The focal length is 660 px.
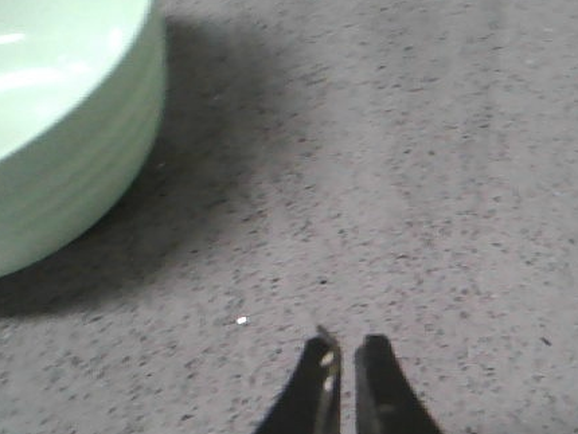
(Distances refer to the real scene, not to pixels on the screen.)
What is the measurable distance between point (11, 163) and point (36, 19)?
6.80 inches

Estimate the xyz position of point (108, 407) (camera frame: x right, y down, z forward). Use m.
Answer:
(-0.067, 0.071, 0.254)

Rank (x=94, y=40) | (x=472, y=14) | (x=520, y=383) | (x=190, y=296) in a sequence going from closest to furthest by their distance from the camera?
(x=520, y=383)
(x=190, y=296)
(x=94, y=40)
(x=472, y=14)

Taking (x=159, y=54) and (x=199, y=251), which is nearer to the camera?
(x=159, y=54)

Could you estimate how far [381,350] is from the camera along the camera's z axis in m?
0.106

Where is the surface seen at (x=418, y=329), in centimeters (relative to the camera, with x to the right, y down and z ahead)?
(5.0, 4.4, 25.2)

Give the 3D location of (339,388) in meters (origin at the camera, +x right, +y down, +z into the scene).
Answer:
(0.007, 0.024, 0.094)

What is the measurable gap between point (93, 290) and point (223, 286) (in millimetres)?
56

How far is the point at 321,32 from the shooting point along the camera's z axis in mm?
372

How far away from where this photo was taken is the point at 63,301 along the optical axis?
0.938 ft

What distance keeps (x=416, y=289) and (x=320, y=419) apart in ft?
0.600

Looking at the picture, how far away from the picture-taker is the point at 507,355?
0.240 m

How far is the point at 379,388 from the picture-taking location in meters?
0.092

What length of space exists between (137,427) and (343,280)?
95mm

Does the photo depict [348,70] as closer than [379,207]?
No

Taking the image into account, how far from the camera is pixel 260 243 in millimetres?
288

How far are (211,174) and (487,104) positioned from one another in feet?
0.457

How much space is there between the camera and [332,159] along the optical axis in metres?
0.312

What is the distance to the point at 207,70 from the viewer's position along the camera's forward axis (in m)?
0.367

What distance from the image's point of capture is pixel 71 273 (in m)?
0.294

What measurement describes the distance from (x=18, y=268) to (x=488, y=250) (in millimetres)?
185

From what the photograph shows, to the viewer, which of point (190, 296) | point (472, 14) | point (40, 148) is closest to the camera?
point (40, 148)

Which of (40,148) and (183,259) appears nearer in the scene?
(40,148)
